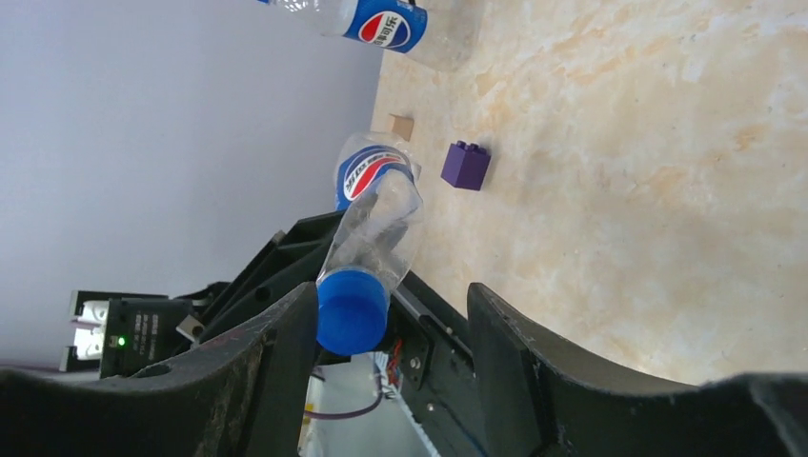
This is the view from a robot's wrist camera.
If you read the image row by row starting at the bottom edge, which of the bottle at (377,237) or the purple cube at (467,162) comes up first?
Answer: The bottle.
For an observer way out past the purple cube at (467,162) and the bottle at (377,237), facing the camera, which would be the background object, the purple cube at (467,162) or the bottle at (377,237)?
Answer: The bottle.
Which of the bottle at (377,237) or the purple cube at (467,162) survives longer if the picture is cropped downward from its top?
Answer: The bottle.
